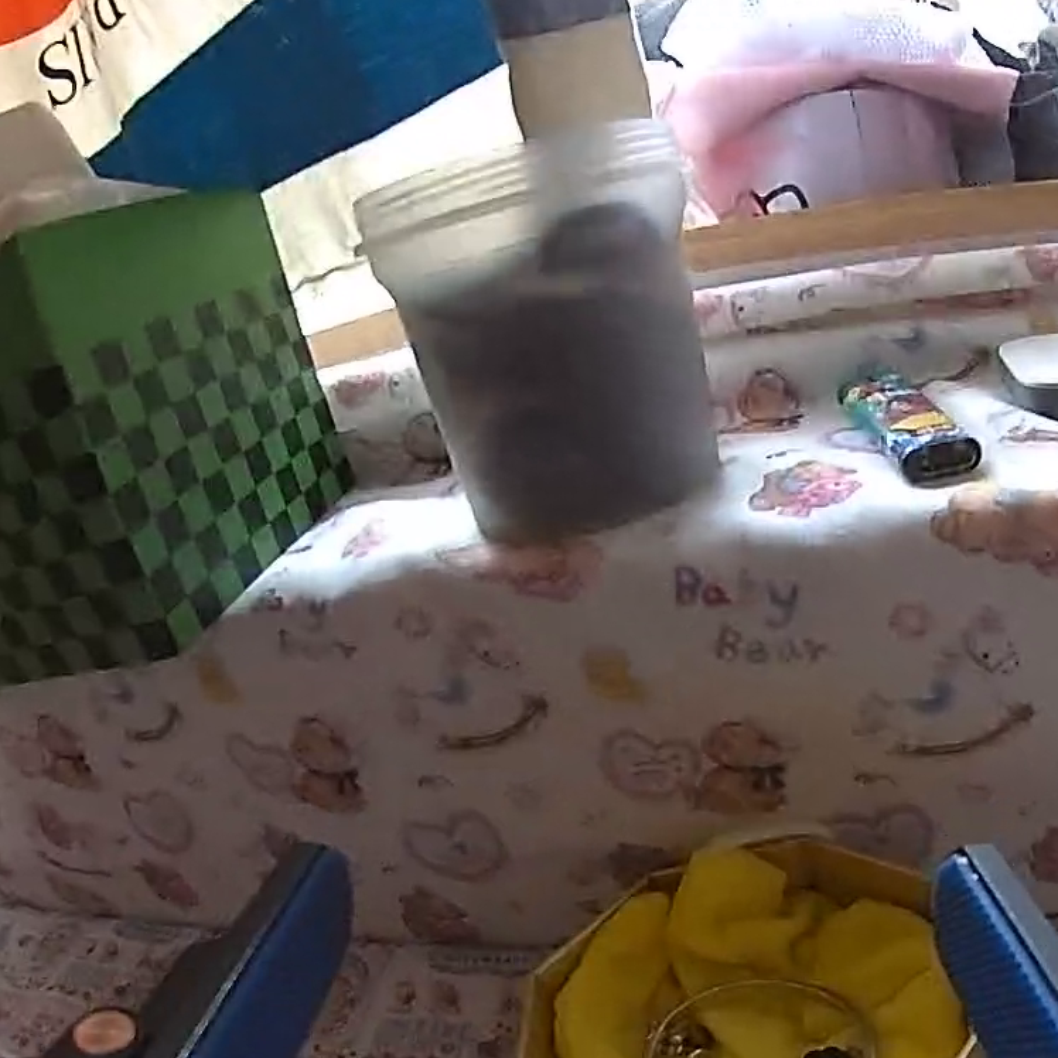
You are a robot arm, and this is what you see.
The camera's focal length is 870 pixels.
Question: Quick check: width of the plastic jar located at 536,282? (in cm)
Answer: Around 7.5 centimeters.

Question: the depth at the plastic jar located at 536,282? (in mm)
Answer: Around 200 millimeters.

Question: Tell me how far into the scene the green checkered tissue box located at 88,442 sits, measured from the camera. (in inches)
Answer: Around 7.6 inches.

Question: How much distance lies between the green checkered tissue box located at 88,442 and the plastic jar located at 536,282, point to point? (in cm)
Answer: Around 12.7 centimeters.

